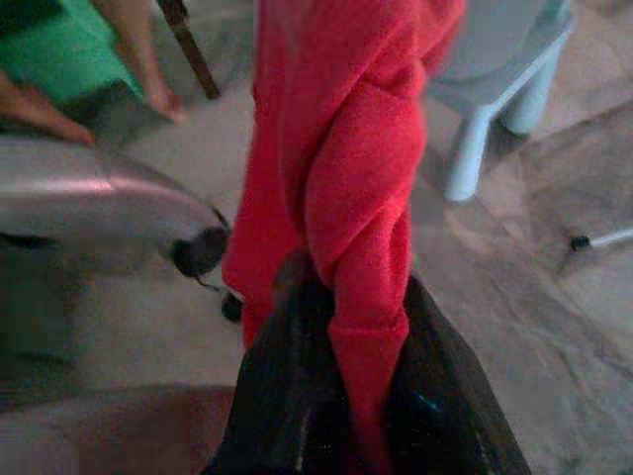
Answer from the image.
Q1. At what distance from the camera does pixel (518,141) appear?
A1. 93.8 centimeters

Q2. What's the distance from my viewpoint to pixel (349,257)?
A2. 6.1 centimeters

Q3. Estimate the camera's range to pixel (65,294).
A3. 94.4 centimeters

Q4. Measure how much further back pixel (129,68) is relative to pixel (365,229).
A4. 96.6 centimeters

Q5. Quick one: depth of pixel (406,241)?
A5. 6.4 centimeters

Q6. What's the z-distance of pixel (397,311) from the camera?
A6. 6.0 centimeters

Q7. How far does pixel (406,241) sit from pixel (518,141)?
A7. 101.3 centimeters

